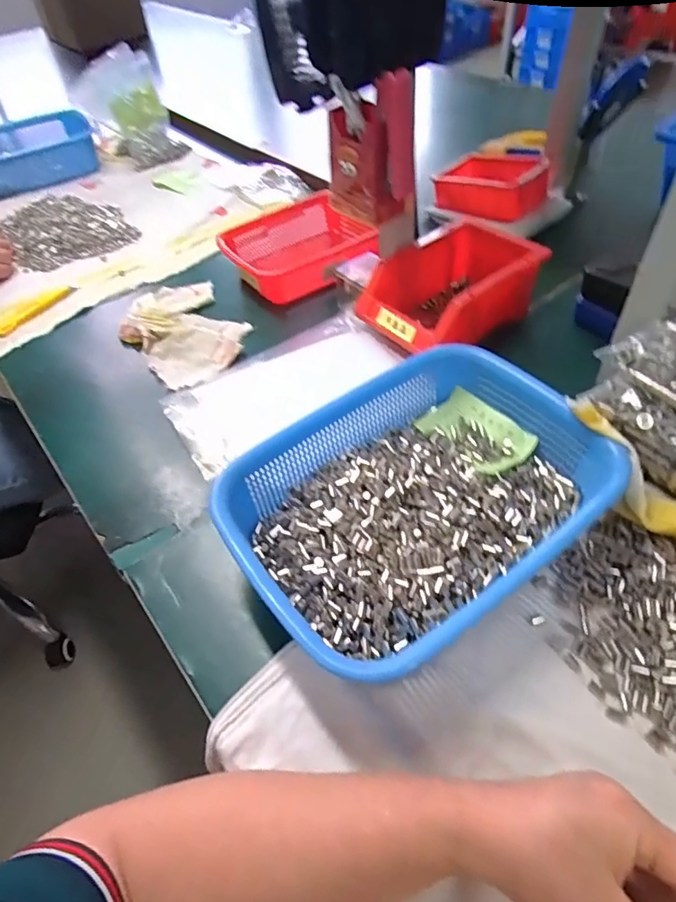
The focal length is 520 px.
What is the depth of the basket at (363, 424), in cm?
41.8
